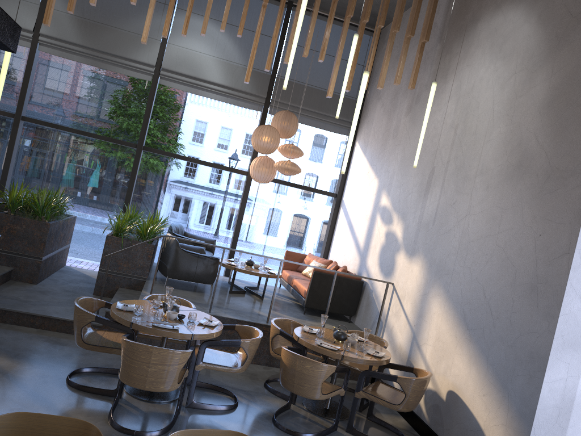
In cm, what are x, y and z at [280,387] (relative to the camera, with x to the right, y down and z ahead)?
(-12, 198, 588)

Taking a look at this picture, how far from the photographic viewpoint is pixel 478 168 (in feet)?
18.1

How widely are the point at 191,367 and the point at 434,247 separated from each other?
3.12 m

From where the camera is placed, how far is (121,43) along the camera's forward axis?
8915 millimetres

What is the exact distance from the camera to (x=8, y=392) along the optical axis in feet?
13.9

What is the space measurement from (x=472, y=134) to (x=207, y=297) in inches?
165

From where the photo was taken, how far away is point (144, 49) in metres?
9.00

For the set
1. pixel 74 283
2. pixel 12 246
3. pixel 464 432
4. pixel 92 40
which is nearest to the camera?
pixel 464 432

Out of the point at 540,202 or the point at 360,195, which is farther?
the point at 360,195

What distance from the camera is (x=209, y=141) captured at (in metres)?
26.2

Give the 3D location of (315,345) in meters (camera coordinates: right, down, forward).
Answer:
(0.25, 1.30, 5.14)

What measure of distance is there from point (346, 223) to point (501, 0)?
4607 millimetres

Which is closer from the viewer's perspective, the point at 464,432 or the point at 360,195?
the point at 464,432

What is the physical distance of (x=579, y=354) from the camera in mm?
4015

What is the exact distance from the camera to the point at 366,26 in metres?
9.87

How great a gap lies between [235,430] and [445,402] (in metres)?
2.16

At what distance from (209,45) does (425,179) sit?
16.3ft

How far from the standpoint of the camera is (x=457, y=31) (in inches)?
265

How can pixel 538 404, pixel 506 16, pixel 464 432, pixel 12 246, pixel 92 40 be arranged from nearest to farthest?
pixel 538 404, pixel 464 432, pixel 506 16, pixel 12 246, pixel 92 40

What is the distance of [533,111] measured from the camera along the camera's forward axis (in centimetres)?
483

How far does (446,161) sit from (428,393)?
2748 millimetres

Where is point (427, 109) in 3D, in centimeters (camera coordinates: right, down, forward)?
(159, -125, 583)

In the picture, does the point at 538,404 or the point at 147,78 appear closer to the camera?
the point at 538,404
